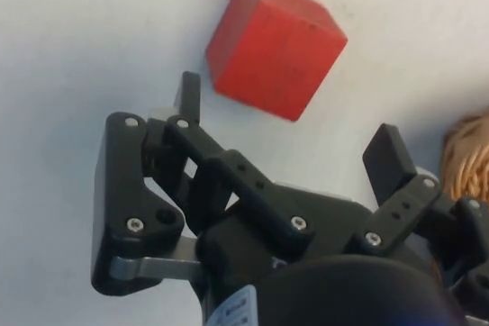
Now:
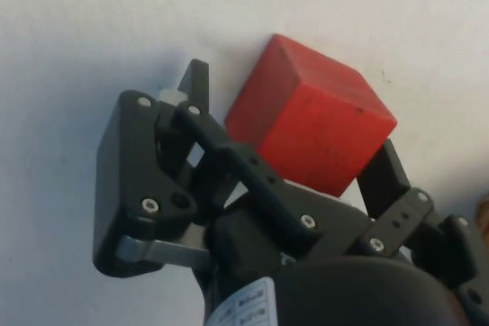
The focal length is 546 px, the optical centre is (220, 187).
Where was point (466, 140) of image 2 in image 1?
[428, 71]
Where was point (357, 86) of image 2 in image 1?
[315, 11]
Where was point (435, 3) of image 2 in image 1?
out of view
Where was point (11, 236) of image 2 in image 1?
[24, 163]
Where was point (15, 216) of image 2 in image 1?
[28, 144]
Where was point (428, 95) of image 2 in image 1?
[388, 27]
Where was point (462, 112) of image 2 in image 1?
[421, 44]
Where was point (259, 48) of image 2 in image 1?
out of view
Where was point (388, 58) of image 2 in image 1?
out of view
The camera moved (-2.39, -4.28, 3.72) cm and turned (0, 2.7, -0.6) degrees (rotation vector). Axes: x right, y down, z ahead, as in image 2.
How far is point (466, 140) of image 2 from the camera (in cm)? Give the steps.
Same point in image 1: (428, 71)
Lens distortion: small
Without the rotation = (428, 71) rotated by (0, -2.7, 0.6) degrees = (400, 75)
Shift in x = 400 - 466 = -66 px
Pixels from centre = 400 - 220 = 180 px
Depth = (focal length * move right - pixels from centre * move ahead) / shift = (546 * (-2.39) - 180 * 3.72) / (-66) = (-1304.94 - 669.6) / (-66) = -1974.54 / (-66) = 29.9 cm
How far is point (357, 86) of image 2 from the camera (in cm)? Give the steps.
Same point in image 1: (315, 11)
Lens distortion: small
Without the rotation = (315, 11) rotated by (0, -2.7, 0.6) degrees = (291, 13)
Shift in y = 13 - 86 = -73 px
Pixels from centre = 13 - 187 = -174 px
Depth = (focal length * move down - pixels from centre * move ahead) / shift = (546 * (-4.28) - (-174) * 3.72) / (-73) = (-2336.88 - (-647.28)) / (-73) = -1689.6 / (-73) = 23.1 cm
